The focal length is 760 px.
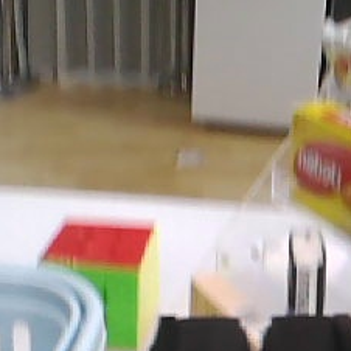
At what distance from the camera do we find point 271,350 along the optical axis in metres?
0.106

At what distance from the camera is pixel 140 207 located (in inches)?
38.46

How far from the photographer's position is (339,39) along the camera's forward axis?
597 millimetres

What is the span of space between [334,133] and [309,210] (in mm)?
80

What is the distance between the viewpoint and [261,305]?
608 millimetres

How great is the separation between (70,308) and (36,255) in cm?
43.0

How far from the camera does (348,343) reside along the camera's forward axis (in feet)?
0.342

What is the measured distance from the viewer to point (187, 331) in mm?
108

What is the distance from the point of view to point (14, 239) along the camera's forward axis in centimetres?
88.7

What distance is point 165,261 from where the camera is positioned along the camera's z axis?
0.844 meters

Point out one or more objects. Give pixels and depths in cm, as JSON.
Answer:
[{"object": "colour cube", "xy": [106, 277], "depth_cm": 66.2}]

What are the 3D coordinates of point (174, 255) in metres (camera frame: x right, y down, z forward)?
(-0.001, 0.089, 0.855)

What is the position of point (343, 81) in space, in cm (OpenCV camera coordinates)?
(13.8, -7.7, 61.8)
